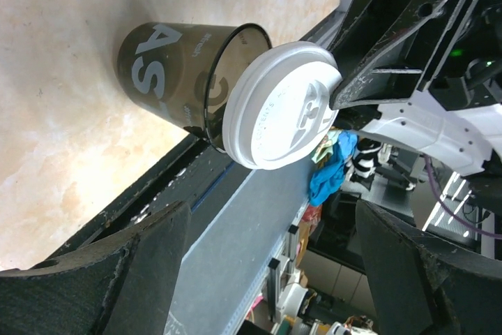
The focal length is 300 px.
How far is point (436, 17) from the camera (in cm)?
19.6
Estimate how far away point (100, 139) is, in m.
0.226
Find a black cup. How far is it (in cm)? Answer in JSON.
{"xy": [183, 62], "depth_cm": 17.8}
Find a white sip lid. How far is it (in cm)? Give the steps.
Pixel: (279, 116)
Edge pixels: (244, 165), (320, 47)
Apparent span = √((320 - 244)² + (165 - 47)²) = 140 px
Actual span ≈ 8.5 cm
Distance = focal length × actual span / apparent span = 300 × 8.5 / 140 = 18.2 cm
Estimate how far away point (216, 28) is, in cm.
18.4
